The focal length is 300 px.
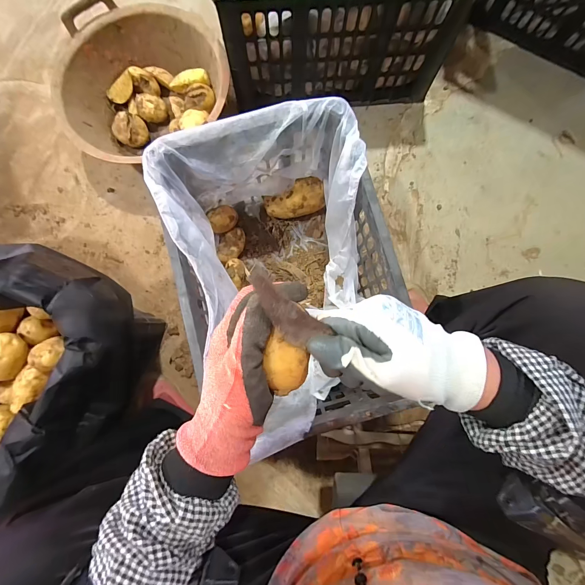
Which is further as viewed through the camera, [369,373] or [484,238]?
[484,238]

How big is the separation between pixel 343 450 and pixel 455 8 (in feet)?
2.953

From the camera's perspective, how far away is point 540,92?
76.7 cm

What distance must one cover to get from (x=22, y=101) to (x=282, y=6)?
0.755m

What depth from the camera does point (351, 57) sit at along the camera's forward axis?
0.658m

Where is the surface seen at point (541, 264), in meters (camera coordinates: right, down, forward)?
(0.625, -0.070, 0.753)

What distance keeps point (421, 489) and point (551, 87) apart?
100.5 centimetres

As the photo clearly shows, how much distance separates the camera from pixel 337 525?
34.8 cm

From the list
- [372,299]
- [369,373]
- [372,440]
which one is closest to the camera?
[369,373]

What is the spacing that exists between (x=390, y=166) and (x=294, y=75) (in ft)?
1.029

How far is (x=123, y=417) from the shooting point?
59.1cm

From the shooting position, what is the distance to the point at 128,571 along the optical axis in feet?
0.694

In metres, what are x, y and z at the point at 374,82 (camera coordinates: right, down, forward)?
(0.200, -0.511, 0.730)

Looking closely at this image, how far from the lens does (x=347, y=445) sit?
657mm

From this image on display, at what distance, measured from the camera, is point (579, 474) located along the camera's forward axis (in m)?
0.215

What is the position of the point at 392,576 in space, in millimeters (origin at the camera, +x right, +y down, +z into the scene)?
(82, 233, 247)

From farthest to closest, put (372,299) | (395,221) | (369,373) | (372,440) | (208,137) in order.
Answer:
(395,221)
(372,440)
(208,137)
(372,299)
(369,373)

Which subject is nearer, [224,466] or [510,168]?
[224,466]

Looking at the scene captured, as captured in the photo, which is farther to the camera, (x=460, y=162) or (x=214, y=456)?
(x=460, y=162)

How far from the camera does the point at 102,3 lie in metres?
0.671

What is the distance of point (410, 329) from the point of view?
0.223 meters

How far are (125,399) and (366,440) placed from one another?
505 millimetres

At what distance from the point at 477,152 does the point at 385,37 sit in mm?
359
